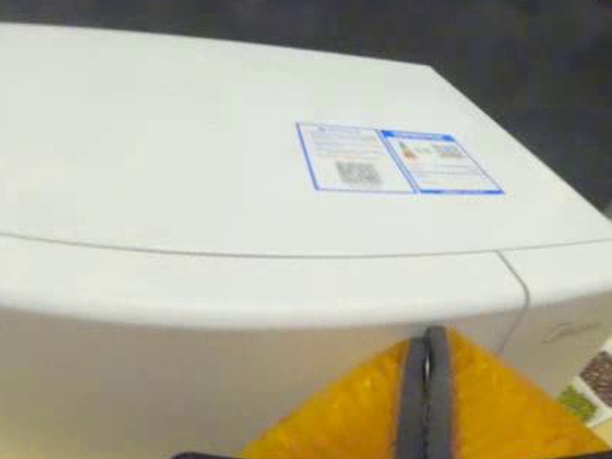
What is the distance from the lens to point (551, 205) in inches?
7.88

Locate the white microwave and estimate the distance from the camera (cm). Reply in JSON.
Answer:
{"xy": [159, 210], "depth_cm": 16.3}

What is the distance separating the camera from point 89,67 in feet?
0.851

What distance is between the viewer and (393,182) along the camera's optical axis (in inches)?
7.97

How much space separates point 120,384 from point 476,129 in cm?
24.3

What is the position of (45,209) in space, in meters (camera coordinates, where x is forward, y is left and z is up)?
(0.151, 0.093, 0.002)

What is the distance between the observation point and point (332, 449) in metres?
0.096

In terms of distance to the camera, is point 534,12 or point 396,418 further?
point 534,12

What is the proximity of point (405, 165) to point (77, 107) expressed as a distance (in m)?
0.168

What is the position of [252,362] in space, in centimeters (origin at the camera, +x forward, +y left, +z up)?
(14.7, 1.9, -4.9)

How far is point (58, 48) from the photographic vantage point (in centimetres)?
28.0

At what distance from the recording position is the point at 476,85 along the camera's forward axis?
551 mm

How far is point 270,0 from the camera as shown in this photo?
456mm

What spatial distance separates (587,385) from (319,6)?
0.544 meters

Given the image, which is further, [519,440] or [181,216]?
[181,216]

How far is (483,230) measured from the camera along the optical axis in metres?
0.179

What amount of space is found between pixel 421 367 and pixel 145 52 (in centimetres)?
28.3

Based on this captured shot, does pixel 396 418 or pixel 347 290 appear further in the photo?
pixel 347 290
